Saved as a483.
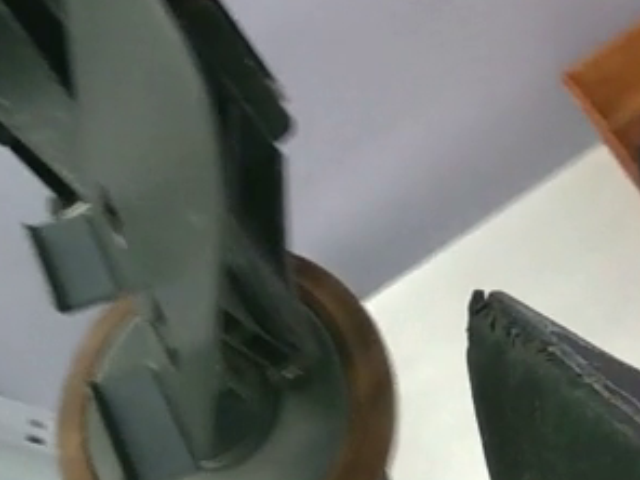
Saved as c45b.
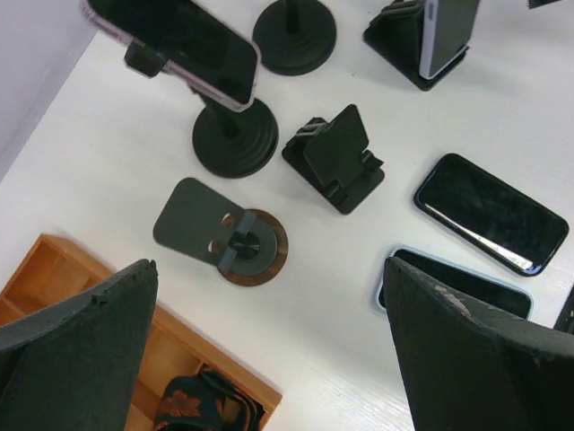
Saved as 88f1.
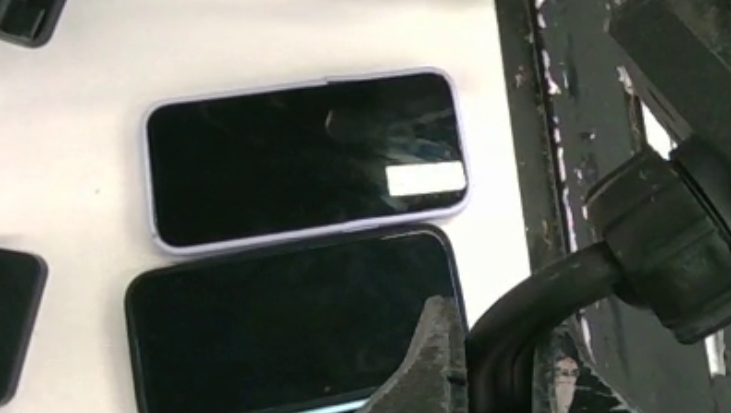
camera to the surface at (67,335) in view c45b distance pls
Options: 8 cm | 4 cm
8 cm
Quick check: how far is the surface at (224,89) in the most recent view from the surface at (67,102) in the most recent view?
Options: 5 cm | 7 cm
7 cm
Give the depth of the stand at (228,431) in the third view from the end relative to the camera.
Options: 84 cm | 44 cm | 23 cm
23 cm
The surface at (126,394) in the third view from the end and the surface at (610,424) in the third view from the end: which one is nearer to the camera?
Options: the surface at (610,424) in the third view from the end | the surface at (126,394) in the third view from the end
the surface at (610,424) in the third view from the end
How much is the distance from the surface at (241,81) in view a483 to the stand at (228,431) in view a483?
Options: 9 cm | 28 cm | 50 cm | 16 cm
9 cm
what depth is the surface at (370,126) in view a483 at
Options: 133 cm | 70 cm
70 cm
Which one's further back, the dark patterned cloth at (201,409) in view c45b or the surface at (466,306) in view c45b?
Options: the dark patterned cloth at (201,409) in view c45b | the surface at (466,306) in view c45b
the dark patterned cloth at (201,409) in view c45b
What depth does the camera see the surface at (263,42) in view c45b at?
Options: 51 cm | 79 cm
51 cm
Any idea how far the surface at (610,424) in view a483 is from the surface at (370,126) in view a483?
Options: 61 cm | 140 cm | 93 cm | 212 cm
61 cm
